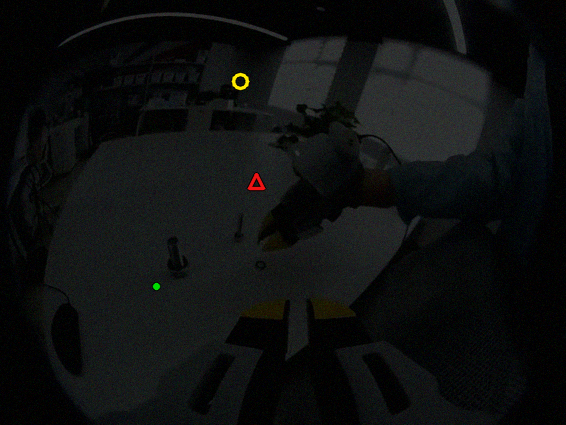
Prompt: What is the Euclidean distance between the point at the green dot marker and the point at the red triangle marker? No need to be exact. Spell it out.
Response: Forty-four centimetres

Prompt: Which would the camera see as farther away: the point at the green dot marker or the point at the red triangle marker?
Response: The point at the red triangle marker

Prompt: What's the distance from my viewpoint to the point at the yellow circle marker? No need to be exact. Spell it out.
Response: Four hundred nine centimetres

